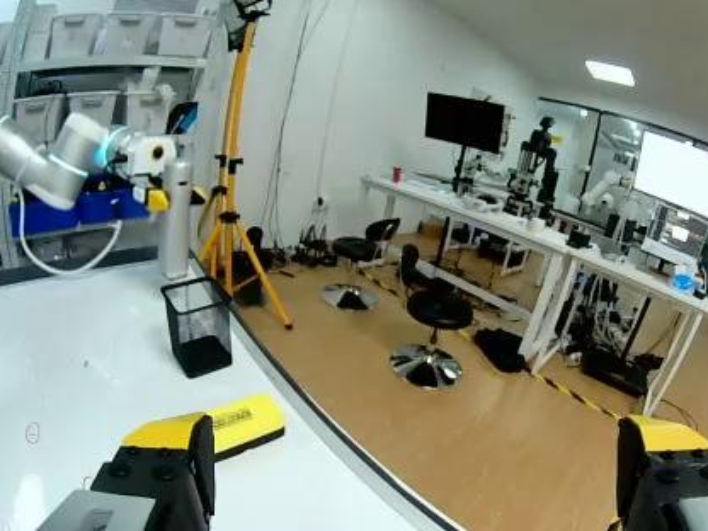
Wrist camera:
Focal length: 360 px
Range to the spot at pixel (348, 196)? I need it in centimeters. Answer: Roughly 324.9 centimeters from the viewpoint.
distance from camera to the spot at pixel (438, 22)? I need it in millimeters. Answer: I'd estimate 3170 millimeters.
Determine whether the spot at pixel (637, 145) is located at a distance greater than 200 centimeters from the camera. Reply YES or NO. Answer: YES
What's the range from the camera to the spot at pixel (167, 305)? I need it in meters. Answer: Roughly 0.394 meters from the viewpoint.
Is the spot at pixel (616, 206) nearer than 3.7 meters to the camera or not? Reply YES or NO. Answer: YES
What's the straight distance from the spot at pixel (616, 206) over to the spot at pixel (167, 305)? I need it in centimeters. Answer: They're about 324.9 centimeters apart.
